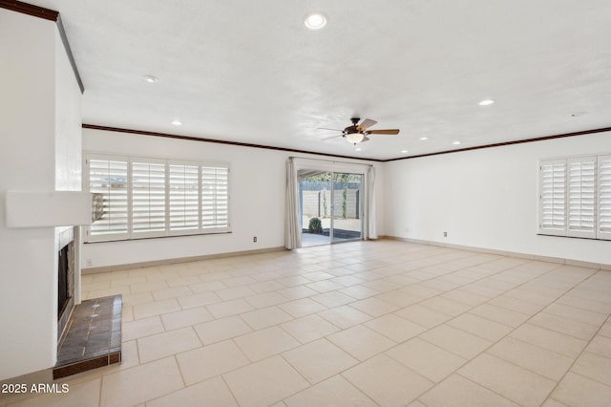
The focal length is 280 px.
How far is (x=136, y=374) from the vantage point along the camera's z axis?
2129mm

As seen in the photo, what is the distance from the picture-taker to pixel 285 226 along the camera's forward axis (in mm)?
7020

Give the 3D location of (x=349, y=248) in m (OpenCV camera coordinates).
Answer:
(1.17, 1.20, 7.38)

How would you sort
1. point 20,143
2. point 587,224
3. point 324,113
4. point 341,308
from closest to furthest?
point 20,143 → point 341,308 → point 324,113 → point 587,224

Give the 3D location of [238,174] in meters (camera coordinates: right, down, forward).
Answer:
(-1.52, -0.66, 6.33)

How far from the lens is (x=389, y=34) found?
7.04 feet

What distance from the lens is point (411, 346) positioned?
8.34ft

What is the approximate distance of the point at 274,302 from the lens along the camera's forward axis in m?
3.58

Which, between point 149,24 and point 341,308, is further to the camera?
point 341,308

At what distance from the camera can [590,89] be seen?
10.5 feet

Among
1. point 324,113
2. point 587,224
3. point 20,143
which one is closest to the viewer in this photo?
point 20,143

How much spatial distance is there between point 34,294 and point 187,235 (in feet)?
12.6

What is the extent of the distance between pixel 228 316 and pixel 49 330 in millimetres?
1563

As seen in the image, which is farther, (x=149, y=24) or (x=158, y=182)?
(x=158, y=182)

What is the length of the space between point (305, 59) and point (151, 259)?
470 cm

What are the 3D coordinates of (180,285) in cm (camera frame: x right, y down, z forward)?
(-190, 124, 426)

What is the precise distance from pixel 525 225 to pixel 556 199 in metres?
0.76

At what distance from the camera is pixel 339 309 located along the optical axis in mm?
3375

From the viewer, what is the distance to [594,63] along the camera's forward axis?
258 cm

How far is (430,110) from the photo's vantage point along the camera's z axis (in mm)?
3955

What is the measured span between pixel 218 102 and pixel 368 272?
12.1 feet

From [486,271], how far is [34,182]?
6162 mm

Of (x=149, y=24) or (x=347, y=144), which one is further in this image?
(x=347, y=144)
